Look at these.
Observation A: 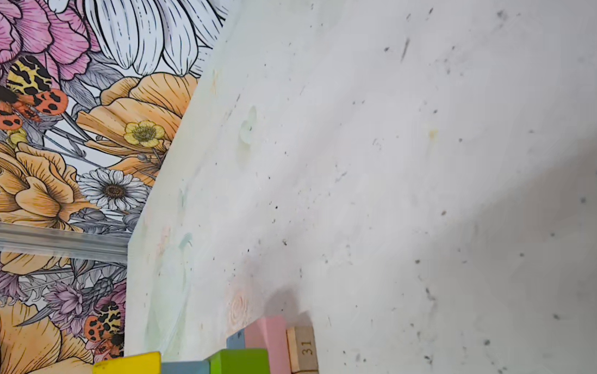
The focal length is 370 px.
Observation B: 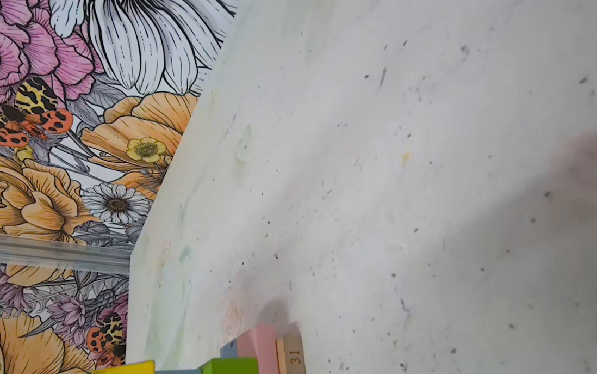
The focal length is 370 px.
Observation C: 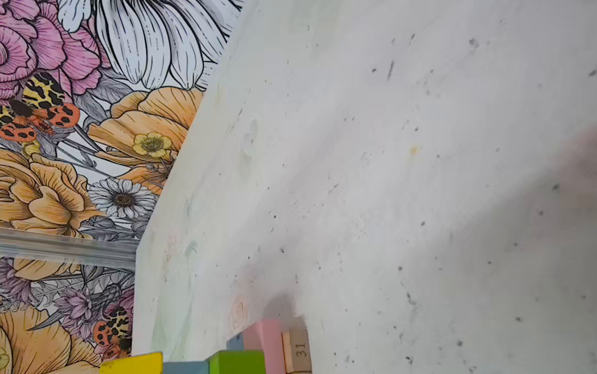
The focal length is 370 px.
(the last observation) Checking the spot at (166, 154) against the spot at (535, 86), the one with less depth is the spot at (535, 86).
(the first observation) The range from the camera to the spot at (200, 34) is 489 mm.
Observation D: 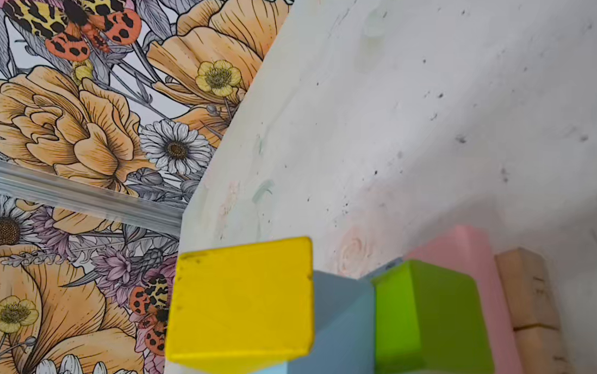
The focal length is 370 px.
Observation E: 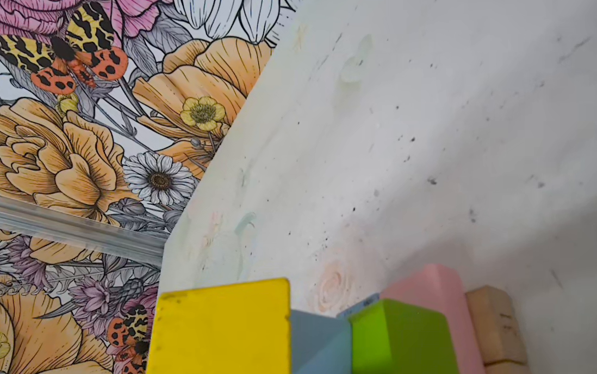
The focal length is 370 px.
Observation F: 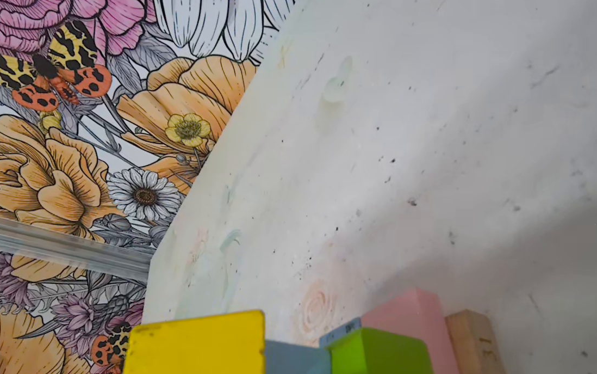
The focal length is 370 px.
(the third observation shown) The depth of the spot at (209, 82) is 545 mm.
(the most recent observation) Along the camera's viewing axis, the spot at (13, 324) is 584 mm out.
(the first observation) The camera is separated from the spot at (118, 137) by 597 mm.
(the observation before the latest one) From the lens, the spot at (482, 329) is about 122 mm away.
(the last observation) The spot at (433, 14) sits 221 mm from the camera.
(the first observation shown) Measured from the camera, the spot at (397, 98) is 200 mm away.
